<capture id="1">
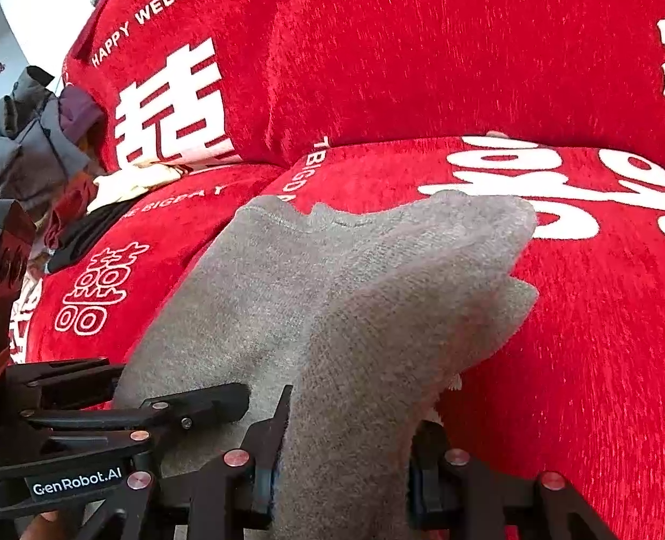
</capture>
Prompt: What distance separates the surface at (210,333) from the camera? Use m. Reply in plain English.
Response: The surface at (210,333) sits about 0.166 meters away.

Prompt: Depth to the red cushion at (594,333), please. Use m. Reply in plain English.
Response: 0.151 meters or so.

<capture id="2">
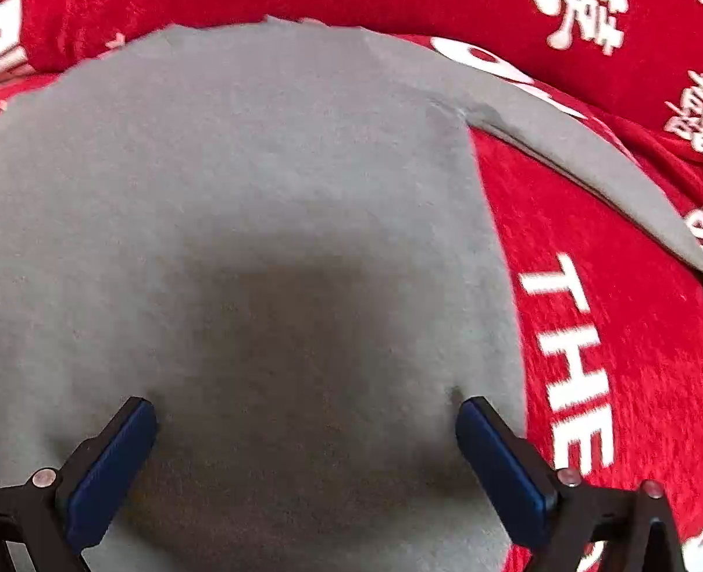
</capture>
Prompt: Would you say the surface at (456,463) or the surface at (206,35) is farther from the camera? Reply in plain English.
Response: That's the surface at (206,35).

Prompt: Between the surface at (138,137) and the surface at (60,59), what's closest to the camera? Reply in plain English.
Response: The surface at (138,137) is nearer.

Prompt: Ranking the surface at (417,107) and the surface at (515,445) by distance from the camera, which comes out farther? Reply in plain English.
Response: It would be the surface at (417,107).

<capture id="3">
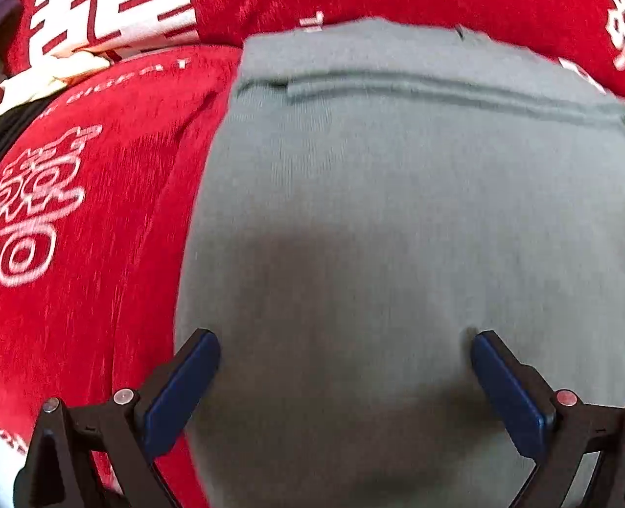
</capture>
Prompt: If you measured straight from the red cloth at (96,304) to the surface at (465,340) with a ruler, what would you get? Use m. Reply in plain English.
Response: About 0.193 meters.

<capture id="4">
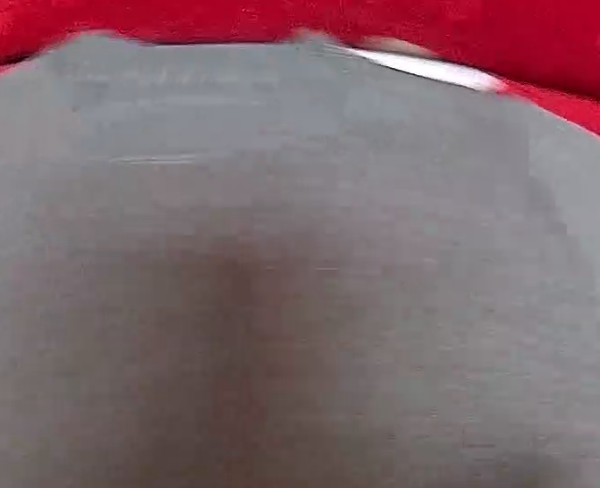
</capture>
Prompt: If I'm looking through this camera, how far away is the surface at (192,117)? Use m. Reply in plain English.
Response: Estimated at 0.245 meters.

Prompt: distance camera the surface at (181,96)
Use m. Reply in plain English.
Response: About 0.254 meters from the camera.

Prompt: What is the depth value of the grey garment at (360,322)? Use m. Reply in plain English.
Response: 0.171 meters.

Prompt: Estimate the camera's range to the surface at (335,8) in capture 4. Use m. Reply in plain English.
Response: Looks like 0.250 meters.

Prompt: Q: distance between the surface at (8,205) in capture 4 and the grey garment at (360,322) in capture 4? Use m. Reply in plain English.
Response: ~0.154 meters

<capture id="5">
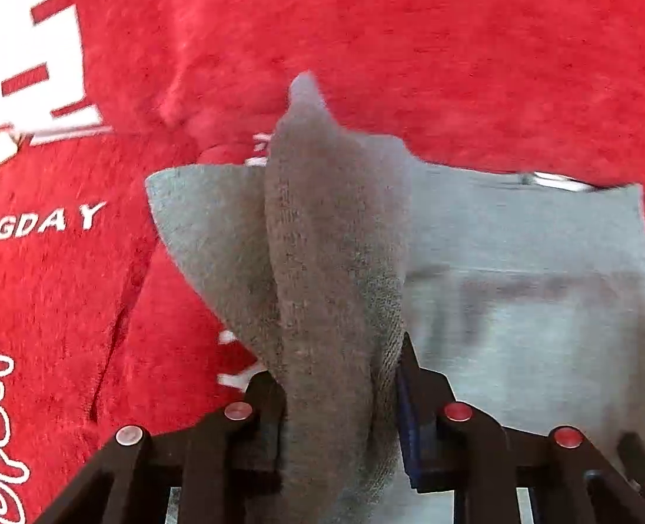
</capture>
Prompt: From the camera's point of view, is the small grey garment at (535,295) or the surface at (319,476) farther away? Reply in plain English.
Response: The small grey garment at (535,295) is farther.

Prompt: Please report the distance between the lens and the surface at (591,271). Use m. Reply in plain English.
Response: Its depth is about 0.231 meters.

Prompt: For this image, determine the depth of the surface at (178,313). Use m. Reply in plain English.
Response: It's roughly 0.266 meters from the lens.

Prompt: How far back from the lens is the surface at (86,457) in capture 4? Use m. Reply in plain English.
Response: That's 0.139 meters.

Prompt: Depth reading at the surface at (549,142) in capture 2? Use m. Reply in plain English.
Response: Roughly 0.213 meters from the viewpoint.

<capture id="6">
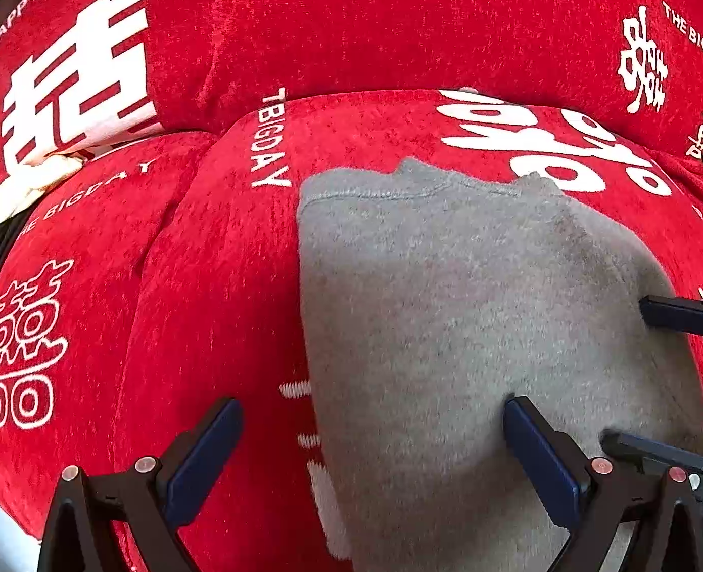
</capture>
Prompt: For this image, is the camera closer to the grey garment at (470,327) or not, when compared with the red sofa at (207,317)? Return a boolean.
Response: true

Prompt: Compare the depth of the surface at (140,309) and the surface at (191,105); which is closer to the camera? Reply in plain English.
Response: It looks like the surface at (140,309) is nearer.

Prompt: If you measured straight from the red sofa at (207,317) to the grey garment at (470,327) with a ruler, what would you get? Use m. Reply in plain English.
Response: About 0.146 meters.

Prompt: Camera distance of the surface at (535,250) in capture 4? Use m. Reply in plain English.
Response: The surface at (535,250) in capture 4 sits about 0.193 meters away.

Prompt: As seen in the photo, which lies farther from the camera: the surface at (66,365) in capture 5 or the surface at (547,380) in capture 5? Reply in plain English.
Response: The surface at (66,365) in capture 5 is the farther one.

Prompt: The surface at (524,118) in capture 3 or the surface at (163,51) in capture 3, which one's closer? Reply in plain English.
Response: That's the surface at (524,118) in capture 3.

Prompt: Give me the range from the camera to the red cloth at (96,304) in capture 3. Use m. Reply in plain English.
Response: Looks like 0.144 meters.

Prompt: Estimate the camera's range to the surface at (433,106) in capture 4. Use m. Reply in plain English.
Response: 0.252 meters from the camera.

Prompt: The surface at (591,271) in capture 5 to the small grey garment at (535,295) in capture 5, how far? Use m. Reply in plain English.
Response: Around 0.067 meters.

